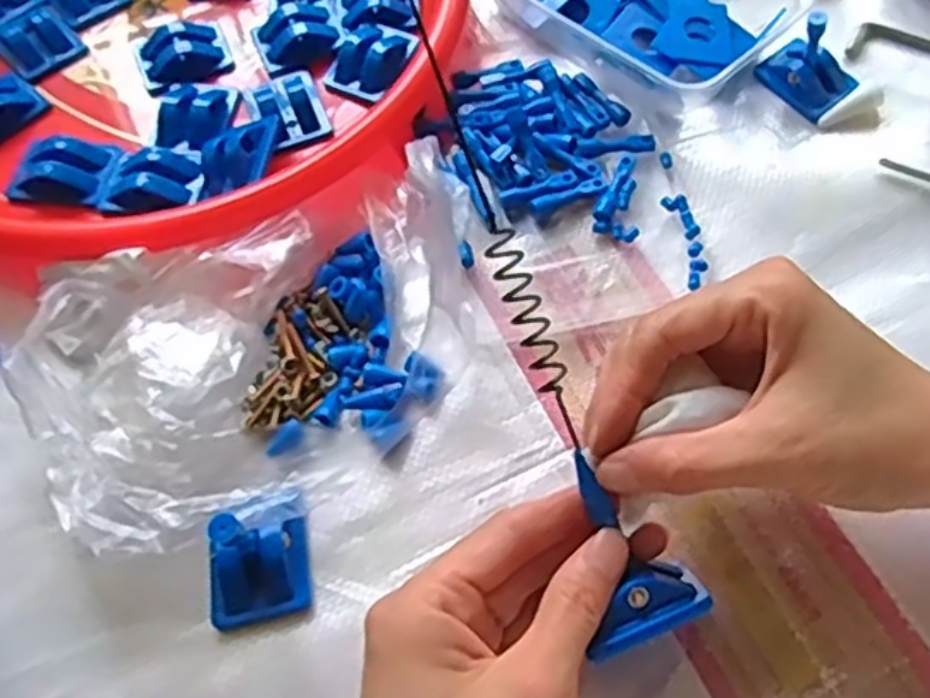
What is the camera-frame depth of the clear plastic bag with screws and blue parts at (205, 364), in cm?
35.6
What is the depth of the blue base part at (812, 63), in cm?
44.5
